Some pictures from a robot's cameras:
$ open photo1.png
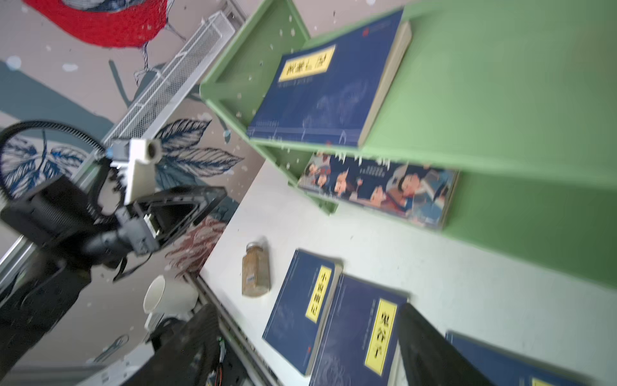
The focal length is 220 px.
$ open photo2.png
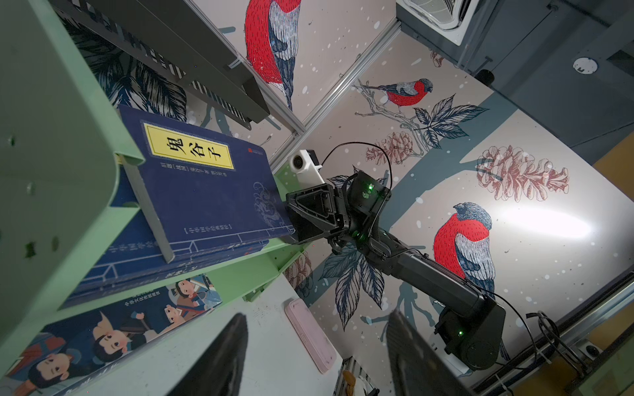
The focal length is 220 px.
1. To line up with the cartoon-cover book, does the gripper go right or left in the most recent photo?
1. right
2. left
2. left
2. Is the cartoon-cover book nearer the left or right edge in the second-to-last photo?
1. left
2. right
2. right
